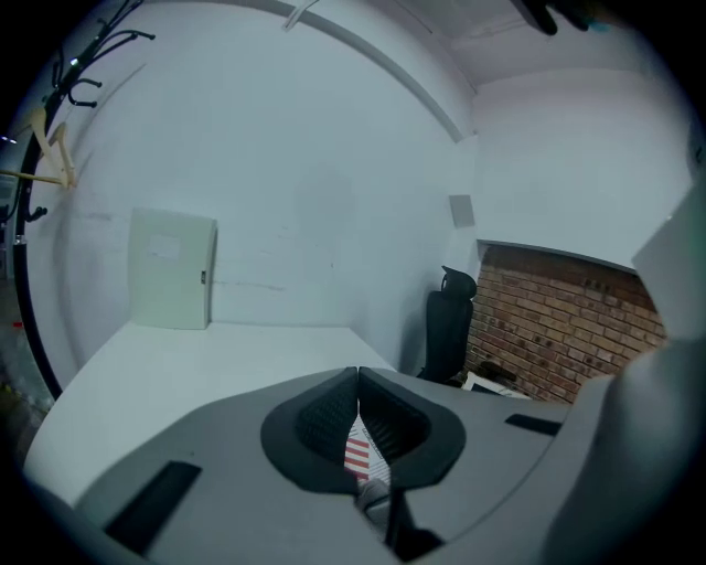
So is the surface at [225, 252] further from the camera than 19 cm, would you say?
Yes
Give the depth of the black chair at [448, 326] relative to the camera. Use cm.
84.9 cm
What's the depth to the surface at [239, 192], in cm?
42.0 cm
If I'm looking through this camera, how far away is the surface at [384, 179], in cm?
68.3 cm
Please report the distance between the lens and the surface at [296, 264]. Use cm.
56.5 cm
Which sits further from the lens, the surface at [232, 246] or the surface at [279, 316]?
The surface at [279, 316]
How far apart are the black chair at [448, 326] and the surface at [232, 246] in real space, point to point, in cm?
104.8 cm
